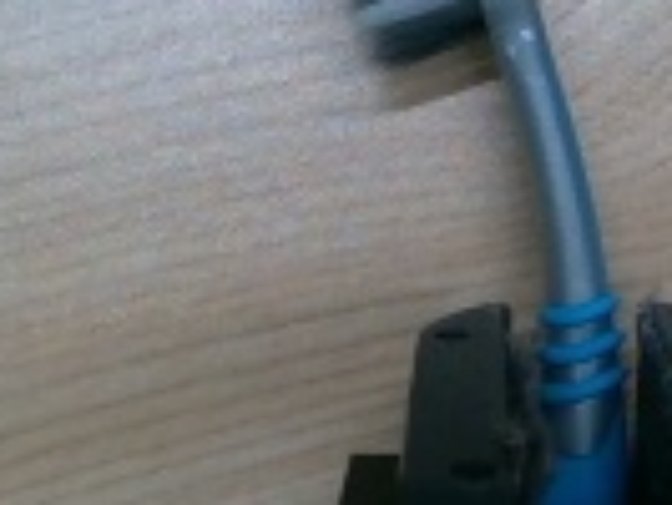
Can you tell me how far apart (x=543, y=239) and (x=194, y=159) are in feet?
0.119

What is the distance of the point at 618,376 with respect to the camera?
0.288 feet

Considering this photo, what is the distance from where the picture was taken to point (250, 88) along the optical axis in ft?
0.378

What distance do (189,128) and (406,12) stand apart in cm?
2.5

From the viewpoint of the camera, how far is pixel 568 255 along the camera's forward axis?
0.286 feet

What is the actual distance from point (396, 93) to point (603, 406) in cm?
4.2

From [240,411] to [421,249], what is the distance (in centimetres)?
2.5

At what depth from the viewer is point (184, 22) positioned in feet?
0.382

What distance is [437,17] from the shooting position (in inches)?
4.31

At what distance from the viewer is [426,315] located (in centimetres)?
11.1

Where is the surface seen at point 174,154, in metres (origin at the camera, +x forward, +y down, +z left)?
(0.116, -0.010, 0.016)

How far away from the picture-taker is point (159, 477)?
0.372ft

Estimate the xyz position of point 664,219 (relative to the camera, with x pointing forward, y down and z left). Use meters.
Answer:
(0.108, -0.003, -0.033)

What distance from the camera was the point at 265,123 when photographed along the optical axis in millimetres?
115

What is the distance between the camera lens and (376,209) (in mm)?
112

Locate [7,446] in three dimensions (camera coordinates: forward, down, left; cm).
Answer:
(11.6, 2.0, 3.3)
